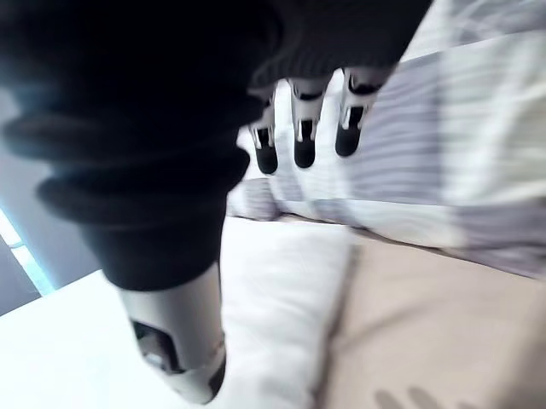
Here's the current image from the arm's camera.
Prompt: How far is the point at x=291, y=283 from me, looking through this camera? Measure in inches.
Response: About 13.5 inches.

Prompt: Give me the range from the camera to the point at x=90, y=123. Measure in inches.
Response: About 1.8 inches.

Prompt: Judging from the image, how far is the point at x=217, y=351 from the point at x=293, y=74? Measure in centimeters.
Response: About 8.8 centimeters.

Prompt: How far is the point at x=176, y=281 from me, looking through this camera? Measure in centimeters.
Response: About 6.7 centimeters.

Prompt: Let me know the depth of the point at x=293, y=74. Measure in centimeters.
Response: About 7.8 centimeters.

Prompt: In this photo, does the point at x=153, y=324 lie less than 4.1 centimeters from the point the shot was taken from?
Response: No.

